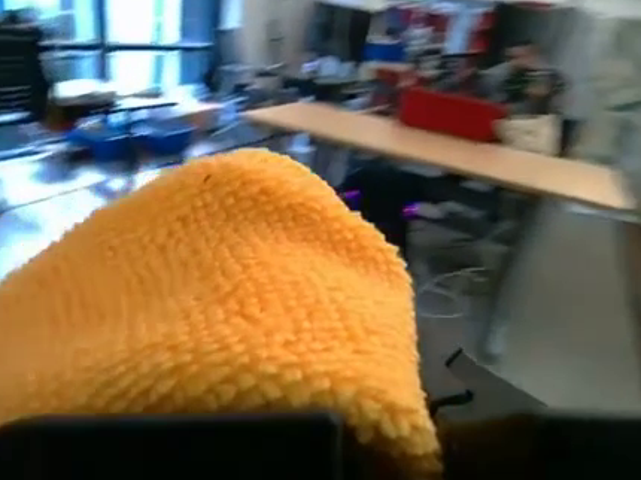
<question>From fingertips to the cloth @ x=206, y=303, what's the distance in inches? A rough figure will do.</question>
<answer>2 inches.</answer>
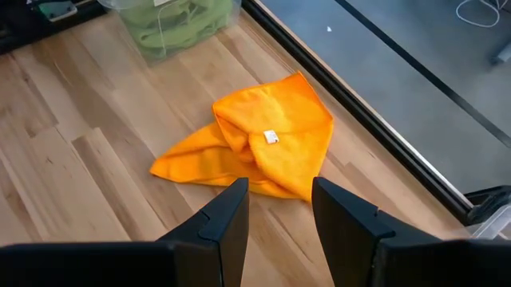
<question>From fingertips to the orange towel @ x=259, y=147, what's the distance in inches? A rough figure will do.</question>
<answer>11 inches.</answer>
